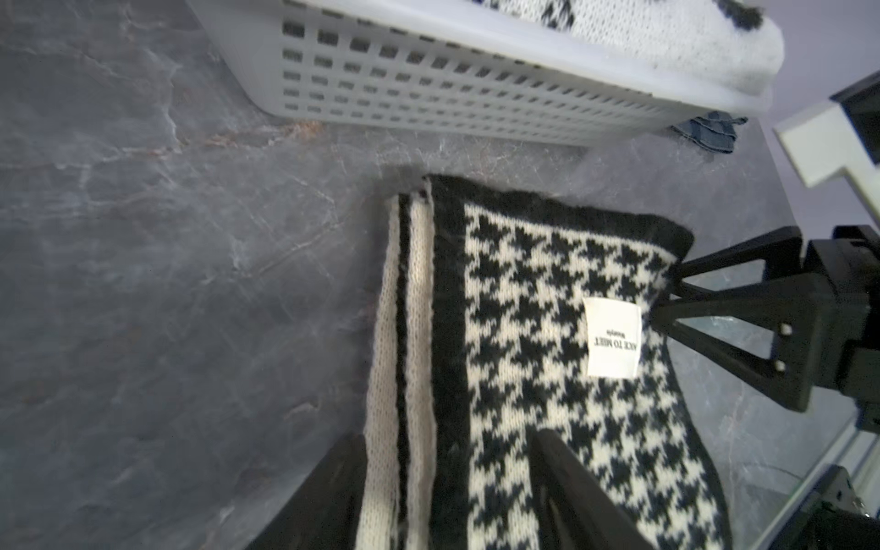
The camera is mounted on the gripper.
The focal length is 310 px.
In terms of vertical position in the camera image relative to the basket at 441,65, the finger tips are further down.
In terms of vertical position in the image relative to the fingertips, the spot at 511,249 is further up.
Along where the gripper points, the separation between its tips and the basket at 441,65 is 8.3 centimetres.
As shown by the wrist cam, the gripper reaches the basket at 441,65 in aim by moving up.
